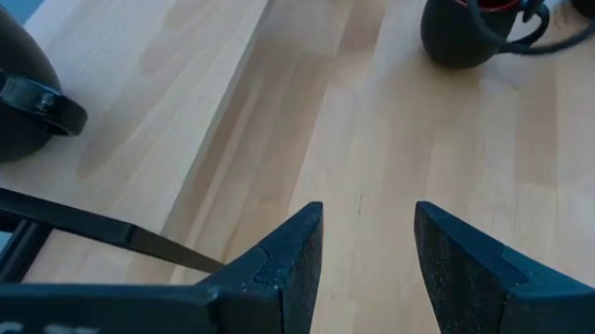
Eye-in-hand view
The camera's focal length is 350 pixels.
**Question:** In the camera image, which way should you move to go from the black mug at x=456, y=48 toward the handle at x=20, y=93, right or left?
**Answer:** left

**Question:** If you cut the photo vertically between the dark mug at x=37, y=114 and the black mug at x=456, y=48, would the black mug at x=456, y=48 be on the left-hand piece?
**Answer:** no

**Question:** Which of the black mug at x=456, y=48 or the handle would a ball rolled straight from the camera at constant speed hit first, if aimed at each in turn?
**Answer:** the handle

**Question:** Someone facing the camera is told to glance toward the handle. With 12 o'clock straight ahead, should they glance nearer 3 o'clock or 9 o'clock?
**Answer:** 3 o'clock

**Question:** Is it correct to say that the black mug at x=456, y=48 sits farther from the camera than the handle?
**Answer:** yes

